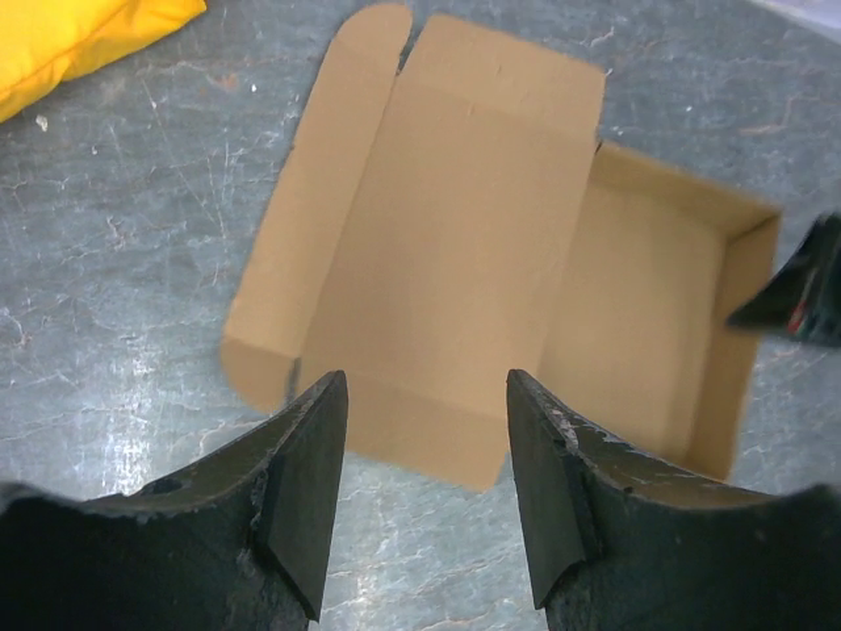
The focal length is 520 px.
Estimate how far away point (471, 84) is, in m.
0.43
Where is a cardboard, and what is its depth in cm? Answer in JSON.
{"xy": [434, 255], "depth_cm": 41.4}
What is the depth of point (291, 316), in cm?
39.8
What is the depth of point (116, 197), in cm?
35.9
